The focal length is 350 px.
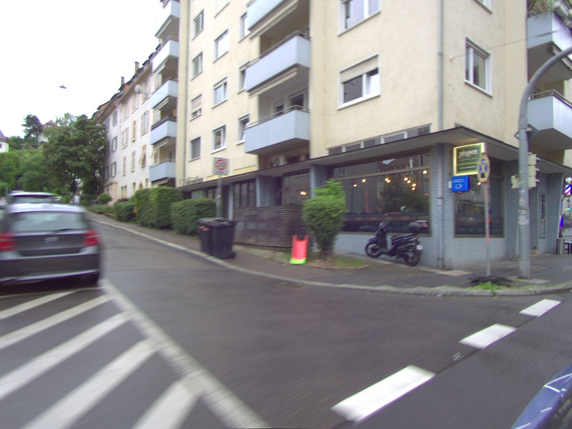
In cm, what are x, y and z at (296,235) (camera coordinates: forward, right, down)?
(1057, 29, 58)

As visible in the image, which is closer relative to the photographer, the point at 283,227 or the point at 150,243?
the point at 283,227

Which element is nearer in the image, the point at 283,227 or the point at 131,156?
the point at 283,227

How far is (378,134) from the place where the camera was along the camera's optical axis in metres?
11.9

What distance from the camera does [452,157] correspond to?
10.9m

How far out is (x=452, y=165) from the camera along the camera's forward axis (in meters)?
10.2

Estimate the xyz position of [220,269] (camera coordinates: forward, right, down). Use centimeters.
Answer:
(891, -166, 132)

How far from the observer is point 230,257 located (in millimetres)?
10222

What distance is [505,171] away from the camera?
12409 millimetres

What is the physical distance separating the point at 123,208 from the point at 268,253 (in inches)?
644

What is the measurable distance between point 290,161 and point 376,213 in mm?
4161

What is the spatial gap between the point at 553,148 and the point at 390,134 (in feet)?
27.3

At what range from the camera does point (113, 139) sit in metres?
42.9

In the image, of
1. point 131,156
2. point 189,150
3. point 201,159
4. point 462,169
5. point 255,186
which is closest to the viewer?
point 462,169

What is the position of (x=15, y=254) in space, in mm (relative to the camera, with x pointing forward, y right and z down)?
(5187, -4086, 583)

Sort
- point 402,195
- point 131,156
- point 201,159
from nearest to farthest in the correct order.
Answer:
point 402,195
point 201,159
point 131,156

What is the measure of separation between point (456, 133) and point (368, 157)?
10.7 feet

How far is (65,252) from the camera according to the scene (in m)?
5.57

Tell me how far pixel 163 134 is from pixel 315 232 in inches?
737

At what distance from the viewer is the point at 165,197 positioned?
18341 millimetres

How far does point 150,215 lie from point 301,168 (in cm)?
929

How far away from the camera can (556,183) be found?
14960 millimetres

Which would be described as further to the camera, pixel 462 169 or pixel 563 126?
pixel 563 126
